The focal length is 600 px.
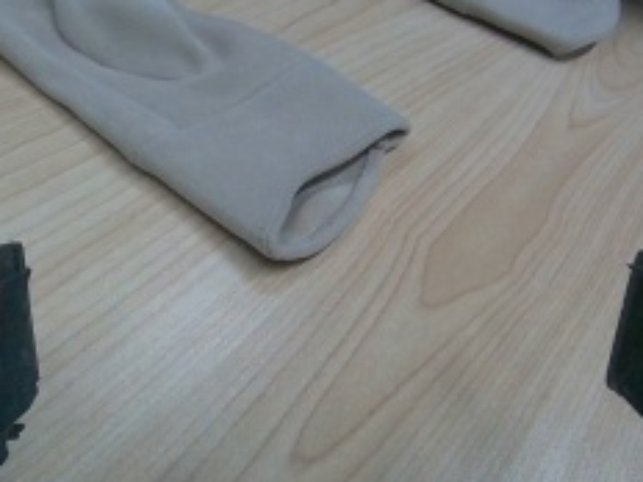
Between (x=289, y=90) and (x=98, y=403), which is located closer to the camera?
(x=98, y=403)

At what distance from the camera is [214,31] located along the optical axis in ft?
0.787

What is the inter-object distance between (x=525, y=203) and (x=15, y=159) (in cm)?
16.5

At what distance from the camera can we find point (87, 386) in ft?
0.423

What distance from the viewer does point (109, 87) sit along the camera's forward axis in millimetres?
216

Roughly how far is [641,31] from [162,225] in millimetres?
296

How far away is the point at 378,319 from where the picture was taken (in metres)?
0.159

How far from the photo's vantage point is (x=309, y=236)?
0.177m

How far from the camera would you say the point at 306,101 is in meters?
0.229

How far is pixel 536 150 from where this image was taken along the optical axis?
23.4 centimetres

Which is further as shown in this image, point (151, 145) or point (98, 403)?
point (151, 145)

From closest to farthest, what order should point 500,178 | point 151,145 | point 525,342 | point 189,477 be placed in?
1. point 189,477
2. point 525,342
3. point 151,145
4. point 500,178

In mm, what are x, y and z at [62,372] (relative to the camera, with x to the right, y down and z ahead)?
(-58, 30, 130)

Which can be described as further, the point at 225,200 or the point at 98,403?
the point at 225,200

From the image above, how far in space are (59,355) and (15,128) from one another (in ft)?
0.304

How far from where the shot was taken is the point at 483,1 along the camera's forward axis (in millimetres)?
314

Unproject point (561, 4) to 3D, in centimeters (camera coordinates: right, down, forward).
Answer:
(12.7, -12.7, 33.5)

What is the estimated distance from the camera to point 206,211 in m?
0.177

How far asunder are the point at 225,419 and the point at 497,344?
0.243ft

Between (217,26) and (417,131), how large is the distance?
0.091 m

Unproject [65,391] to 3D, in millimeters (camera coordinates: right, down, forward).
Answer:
(-56, 33, 127)

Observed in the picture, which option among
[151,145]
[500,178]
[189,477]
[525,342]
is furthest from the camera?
[500,178]

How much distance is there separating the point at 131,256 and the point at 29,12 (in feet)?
0.455
